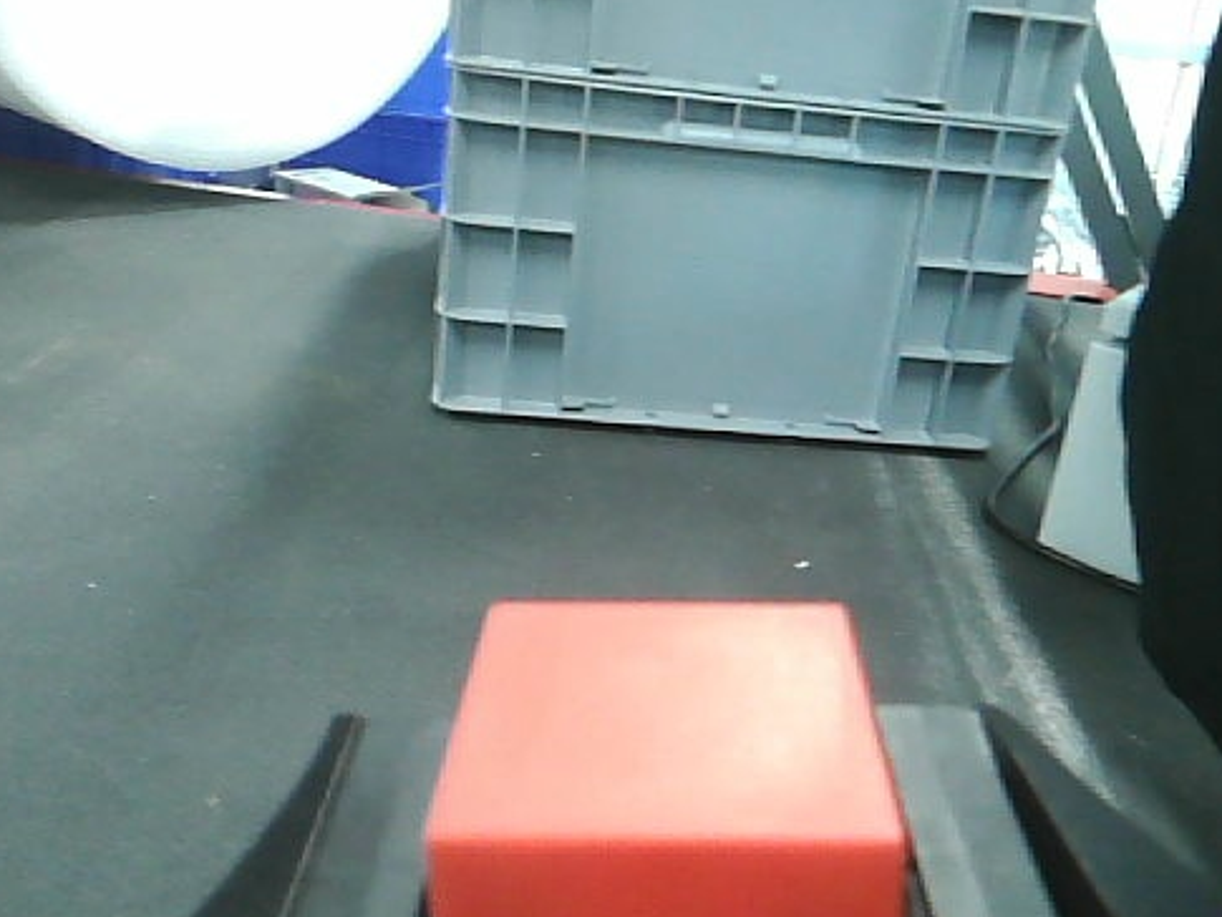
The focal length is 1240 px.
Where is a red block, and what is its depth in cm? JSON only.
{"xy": [666, 827], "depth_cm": 8.4}
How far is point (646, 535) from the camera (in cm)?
71.0
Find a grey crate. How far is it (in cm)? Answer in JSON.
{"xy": [716, 222], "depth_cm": 81.1}
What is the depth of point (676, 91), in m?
0.77
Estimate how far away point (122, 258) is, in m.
1.09
